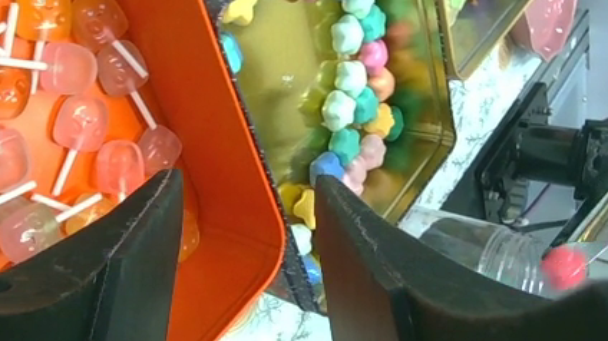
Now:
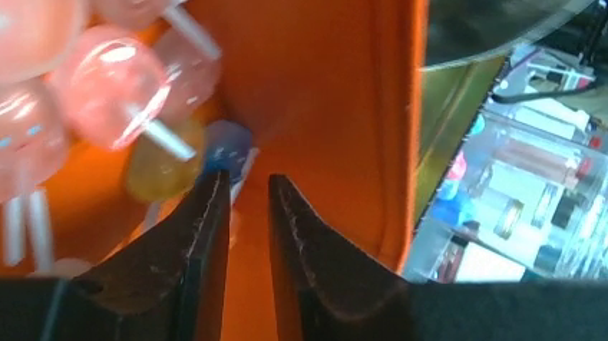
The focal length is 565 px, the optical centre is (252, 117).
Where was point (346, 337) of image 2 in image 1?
on the gripper
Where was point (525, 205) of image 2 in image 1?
hidden
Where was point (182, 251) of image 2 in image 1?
on the gripper
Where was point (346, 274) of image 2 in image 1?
on the gripper
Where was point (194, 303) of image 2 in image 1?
on the gripper
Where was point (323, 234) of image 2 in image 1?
on the gripper
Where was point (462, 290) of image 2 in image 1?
on the gripper
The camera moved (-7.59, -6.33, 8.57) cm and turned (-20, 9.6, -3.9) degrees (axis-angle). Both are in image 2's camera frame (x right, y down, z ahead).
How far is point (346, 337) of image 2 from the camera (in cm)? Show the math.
Match in image 1: it moves with the camera, so can't triangulate
Estimated depth ~ 4.5 cm
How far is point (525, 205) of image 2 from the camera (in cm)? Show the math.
Match in image 1: hidden, so can't triangulate
Estimated depth ~ 25.5 cm
